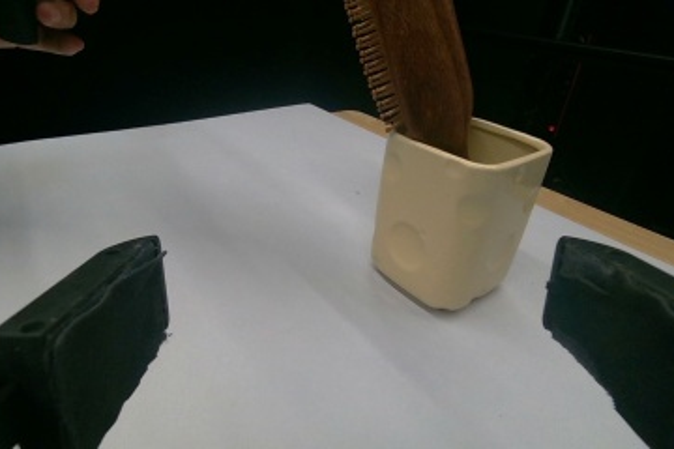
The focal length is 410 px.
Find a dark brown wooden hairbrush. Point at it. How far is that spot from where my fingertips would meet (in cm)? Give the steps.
Where the fingertips would meet: pixel (351, 255), depth: about 11.2 cm
Dark brown wooden hairbrush: pixel (407, 32), depth: about 22.0 cm
Ahead = object depth - fingertip depth = 22.0 - 11.2 = 10.8 cm
Right of the fingertips: about 3.9 cm
Down from the fingertips: about -11.3 cm
Straight-line distance = sqrt(ahead^2 + right^2 + down^2) = sqrt(10.8^2 + 3.9^2 + (-11.3)^2) = 16.1 cm
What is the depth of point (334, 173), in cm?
45.6
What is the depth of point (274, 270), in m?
0.304
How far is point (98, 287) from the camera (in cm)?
6.8
